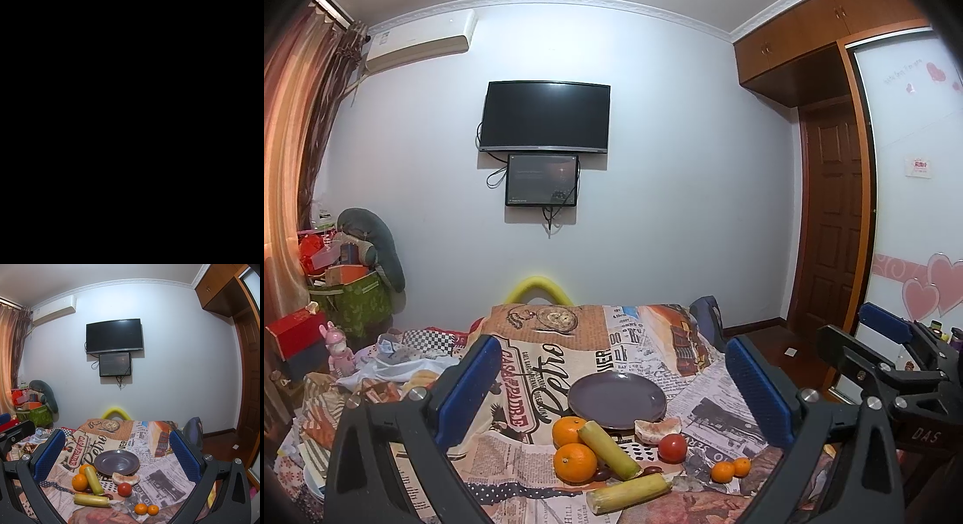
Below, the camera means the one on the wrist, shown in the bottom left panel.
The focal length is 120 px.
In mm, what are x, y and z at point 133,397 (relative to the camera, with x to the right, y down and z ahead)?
(37, 50, 1587)

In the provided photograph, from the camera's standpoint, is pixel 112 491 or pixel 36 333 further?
pixel 36 333

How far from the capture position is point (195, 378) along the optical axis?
1520mm

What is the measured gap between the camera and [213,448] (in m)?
1.32

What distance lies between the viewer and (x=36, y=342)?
1.52 meters

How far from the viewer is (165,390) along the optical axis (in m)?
1.56

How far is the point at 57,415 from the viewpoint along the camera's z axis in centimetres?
165.0

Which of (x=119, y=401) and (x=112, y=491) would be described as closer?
(x=112, y=491)

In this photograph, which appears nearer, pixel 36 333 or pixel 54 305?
pixel 54 305

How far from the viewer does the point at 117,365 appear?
1466 mm

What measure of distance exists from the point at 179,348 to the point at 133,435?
130.9cm

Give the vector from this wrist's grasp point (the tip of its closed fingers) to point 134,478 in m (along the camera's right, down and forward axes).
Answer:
(0.036, 0.267, 0.248)

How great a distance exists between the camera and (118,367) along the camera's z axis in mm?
1468

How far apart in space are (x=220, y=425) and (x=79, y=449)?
2.07 metres

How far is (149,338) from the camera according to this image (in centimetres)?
148.0

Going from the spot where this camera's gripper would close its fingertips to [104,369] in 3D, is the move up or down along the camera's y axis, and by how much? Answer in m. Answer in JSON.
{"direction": "up", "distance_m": 0.341}

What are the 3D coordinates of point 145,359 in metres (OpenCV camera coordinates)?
(0.201, -0.439, 1.517)

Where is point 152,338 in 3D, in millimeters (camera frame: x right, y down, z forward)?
(305, -720, 1479)

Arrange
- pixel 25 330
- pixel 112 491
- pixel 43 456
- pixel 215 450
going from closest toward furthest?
pixel 43 456
pixel 112 491
pixel 215 450
pixel 25 330

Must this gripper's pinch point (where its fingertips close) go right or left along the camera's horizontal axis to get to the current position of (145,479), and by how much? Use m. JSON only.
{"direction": "right", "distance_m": 0.081}

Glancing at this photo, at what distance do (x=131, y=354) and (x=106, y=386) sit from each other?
1.695 feet

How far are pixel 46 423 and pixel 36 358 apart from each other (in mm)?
1071

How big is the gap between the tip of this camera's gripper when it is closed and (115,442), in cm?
59.8

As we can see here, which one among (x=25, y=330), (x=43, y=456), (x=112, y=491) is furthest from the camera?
(x=25, y=330)

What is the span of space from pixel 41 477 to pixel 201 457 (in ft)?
0.39

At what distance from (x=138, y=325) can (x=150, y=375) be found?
2.175 ft

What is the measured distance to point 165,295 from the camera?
1.37 metres
